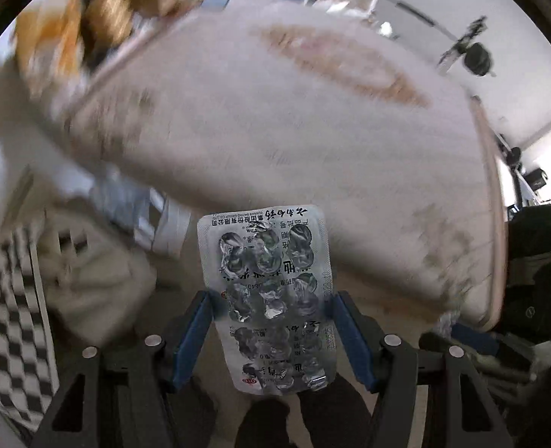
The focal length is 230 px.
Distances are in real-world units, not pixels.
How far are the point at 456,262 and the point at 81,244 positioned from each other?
2.462 feet

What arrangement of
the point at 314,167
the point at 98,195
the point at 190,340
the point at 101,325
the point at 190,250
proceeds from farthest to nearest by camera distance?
the point at 190,250 > the point at 98,195 > the point at 101,325 > the point at 314,167 > the point at 190,340

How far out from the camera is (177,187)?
0.264m

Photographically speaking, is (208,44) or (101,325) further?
(101,325)

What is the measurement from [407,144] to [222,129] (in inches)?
11.27

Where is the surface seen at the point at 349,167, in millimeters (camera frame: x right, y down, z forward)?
(96, -74, 288)

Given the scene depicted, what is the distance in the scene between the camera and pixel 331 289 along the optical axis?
0.388 feet

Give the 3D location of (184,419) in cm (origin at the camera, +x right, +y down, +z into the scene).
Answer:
(-28.1, 60.1, 49.2)

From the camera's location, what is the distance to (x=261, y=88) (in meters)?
0.309

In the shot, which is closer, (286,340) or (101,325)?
(286,340)

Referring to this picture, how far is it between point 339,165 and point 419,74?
0.435 m

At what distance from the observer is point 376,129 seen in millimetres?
318

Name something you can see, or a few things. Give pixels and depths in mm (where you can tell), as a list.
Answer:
- counter (270, 134): 285 mm
- checkered cloth (1, 316)
- blister pack (266, 278): 117 mm

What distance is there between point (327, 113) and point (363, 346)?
0.319 metres

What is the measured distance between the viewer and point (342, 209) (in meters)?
0.268

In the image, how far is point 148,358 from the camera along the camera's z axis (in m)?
0.058

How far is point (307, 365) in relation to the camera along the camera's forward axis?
0.118 m

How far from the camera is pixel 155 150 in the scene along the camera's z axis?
0.259 m
